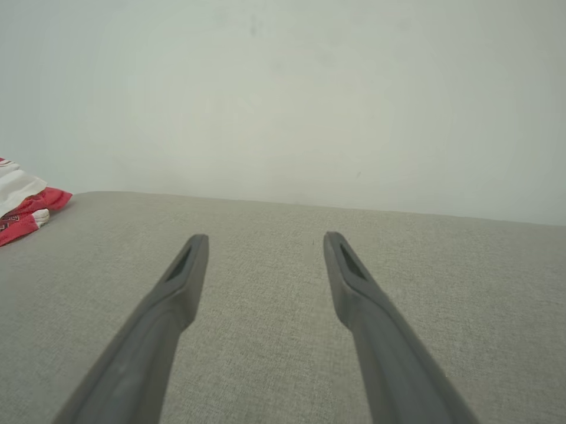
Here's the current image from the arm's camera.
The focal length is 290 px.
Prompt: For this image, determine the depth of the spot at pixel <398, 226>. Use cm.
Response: 34.4 centimeters

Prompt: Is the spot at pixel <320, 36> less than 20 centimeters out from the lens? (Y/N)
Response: N

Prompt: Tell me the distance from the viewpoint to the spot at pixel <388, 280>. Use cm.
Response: 25.3 centimeters

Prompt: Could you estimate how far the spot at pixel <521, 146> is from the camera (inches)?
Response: 17.7 inches

